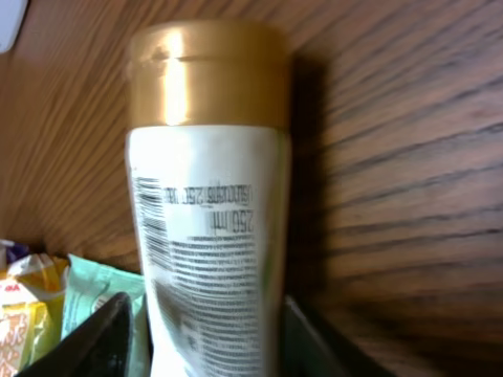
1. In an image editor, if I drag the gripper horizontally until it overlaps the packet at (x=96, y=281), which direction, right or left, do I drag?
left
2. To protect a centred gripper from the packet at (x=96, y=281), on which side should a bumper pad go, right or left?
left
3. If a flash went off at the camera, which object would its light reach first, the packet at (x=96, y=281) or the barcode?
the barcode
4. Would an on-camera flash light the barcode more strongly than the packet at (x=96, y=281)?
yes
